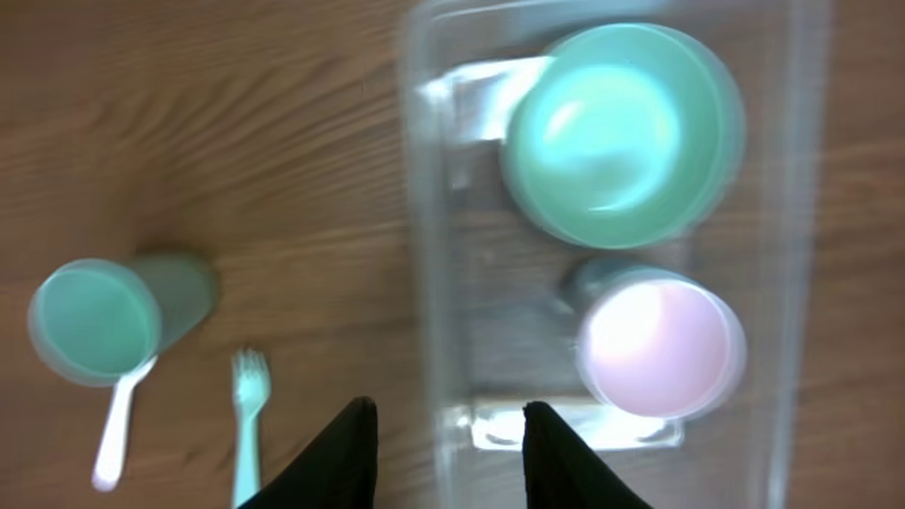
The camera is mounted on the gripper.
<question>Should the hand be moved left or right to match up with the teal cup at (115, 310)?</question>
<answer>Left for the teal cup at (115, 310).</answer>
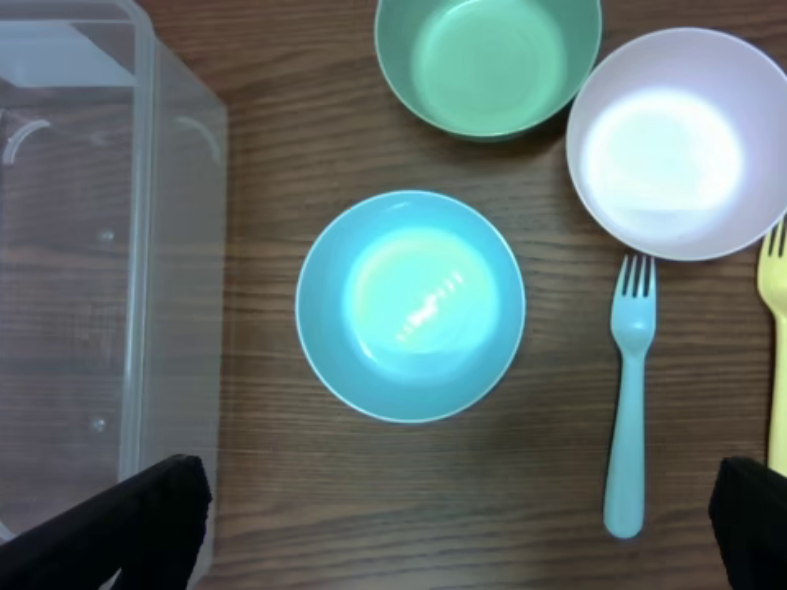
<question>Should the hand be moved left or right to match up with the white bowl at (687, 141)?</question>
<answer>Right for the white bowl at (687, 141).</answer>
